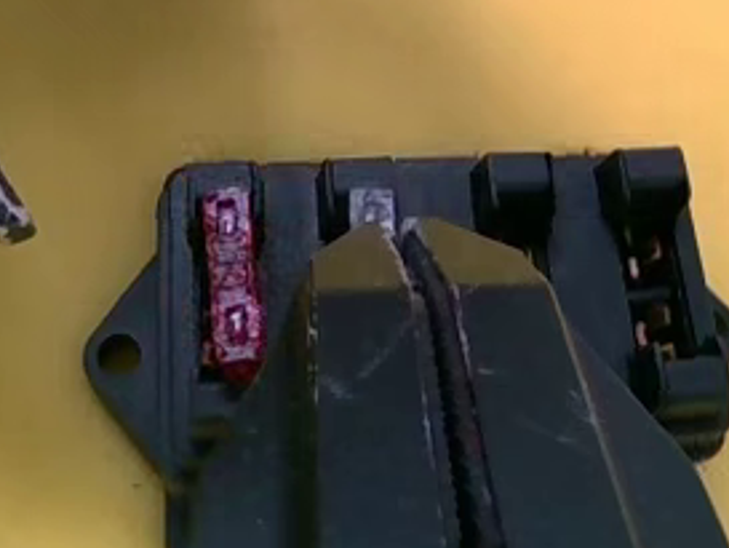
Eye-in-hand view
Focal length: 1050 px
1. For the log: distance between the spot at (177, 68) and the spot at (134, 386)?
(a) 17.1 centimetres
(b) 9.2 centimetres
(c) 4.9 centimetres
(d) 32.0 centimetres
c
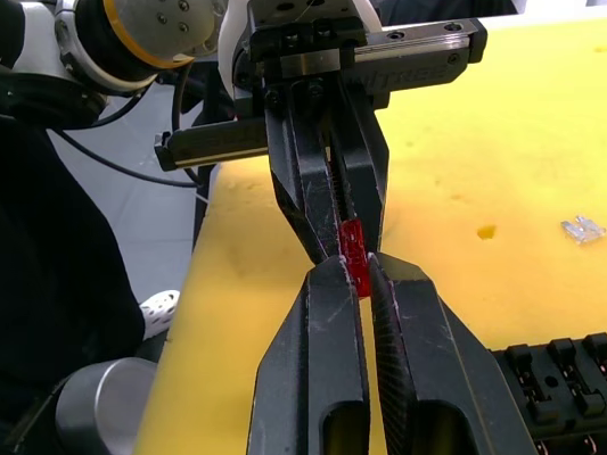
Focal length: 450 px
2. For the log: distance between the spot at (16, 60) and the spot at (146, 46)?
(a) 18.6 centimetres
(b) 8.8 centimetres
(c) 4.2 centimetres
b
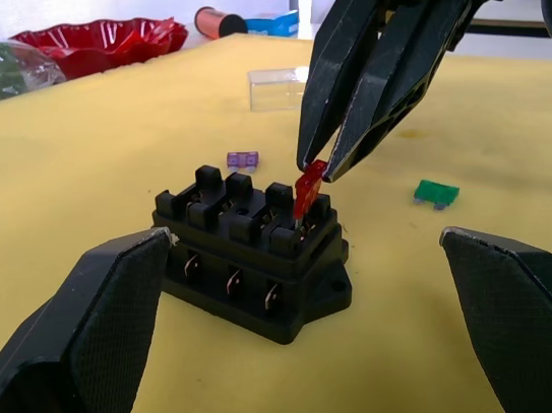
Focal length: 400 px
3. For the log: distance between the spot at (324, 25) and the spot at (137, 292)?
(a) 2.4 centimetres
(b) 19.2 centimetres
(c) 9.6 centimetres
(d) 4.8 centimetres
c
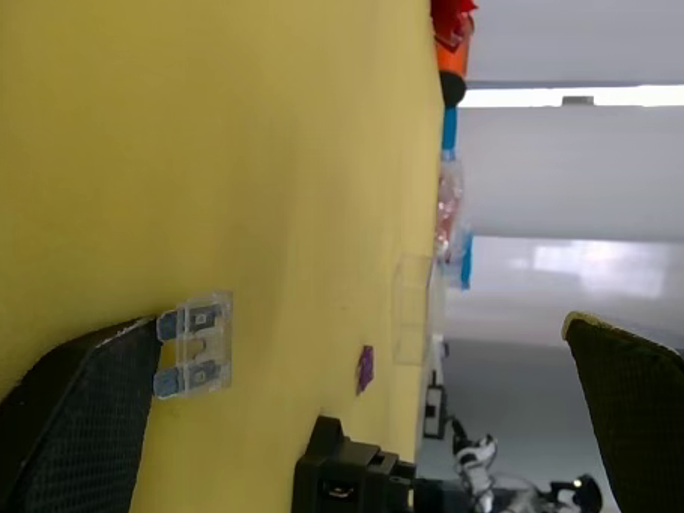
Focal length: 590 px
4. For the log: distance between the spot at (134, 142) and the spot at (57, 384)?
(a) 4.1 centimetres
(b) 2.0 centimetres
a
